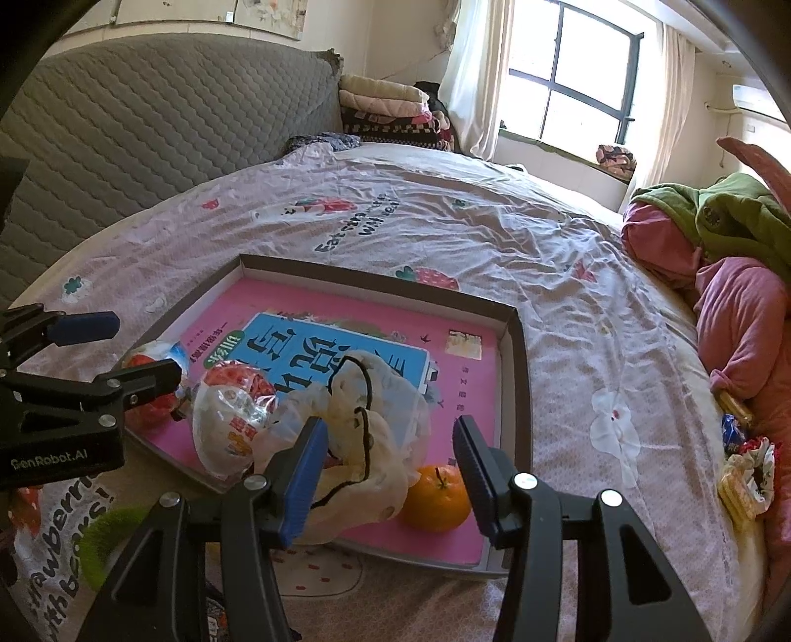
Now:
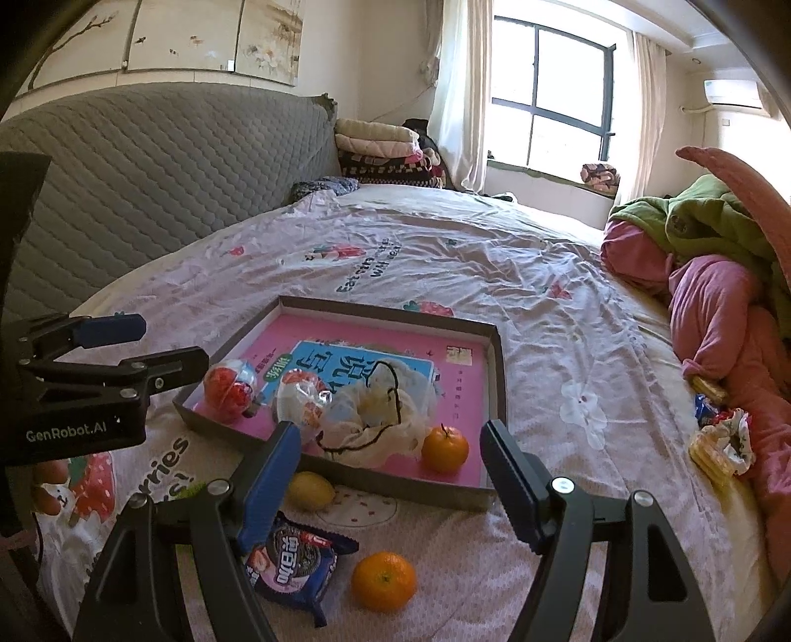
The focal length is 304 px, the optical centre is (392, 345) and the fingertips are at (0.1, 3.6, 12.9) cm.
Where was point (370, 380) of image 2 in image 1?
[333, 382]
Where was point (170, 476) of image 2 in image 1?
[91, 491]
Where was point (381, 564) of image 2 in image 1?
out of view
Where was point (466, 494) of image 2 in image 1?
[462, 574]
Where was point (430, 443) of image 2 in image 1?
[415, 494]
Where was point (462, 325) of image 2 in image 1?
[470, 303]
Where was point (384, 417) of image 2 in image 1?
[349, 444]
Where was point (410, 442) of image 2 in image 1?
[382, 508]
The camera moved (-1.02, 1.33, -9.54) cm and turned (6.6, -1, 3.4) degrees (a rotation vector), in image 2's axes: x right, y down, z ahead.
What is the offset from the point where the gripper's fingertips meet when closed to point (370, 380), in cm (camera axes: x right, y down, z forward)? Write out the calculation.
Same point in image 1: (333, 382)
Lens distortion: small
Corrected for the turn = (333, 382) rotated by (-6.6, 1, -3.4) degrees = (341, 421)
Parallax in y = 421 - 380 = 41 px
Pixels from centre = 421 - 345 = 76 px
Depth = (focal length * move down - pixels from centre * move ahead) / parallax = (304 * 1.33 - 76 * (-9.54)) / 41 = (404.32 - (-725.04)) / 41 = 1129.36 / 41 = 27.5 cm
Right of the camera = (x - centre x) * depth / focal length = (370 - 392) * 27.5 / 304 = -2.0 cm
Down from the camera = (y - centre y) * depth / focal length = (380 - 345) * 27.5 / 304 = 3.2 cm
From the fingertips = (right, down, depth) - fingertips = (-2.0, 3.2, 27.5) - (0.1, 3.6, 12.9) = (-2.1, -0.4, 14.6) cm
Between the fingers? no
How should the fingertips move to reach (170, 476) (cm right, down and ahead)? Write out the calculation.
Same point in image 1: (91, 491)
Lens distortion: too large to triangulate
Depth ~ 20.1 cm
Right of the camera ~ -20.1 cm
Down from the camera ~ 11.9 cm
From the fingertips = (right, down, depth) - fingertips = (-20.1, 11.9, 20.1) - (0.1, 3.6, 12.9) = (-20.2, 8.3, 7.2) cm
Between the fingers? no
